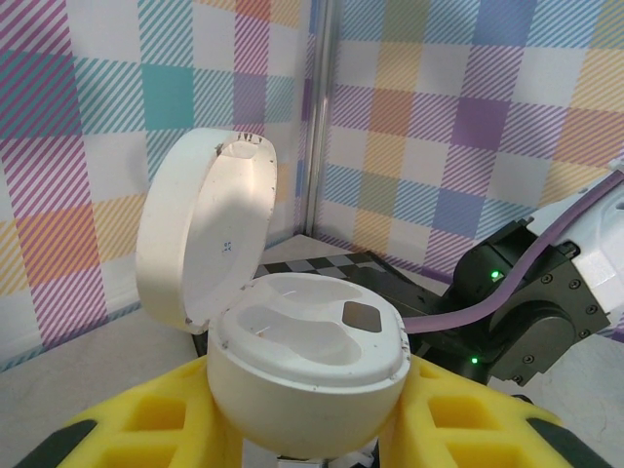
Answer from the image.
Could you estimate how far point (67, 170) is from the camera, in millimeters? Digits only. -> 461
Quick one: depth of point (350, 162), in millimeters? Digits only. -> 872
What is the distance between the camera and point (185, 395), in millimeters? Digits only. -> 68
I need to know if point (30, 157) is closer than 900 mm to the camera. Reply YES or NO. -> YES
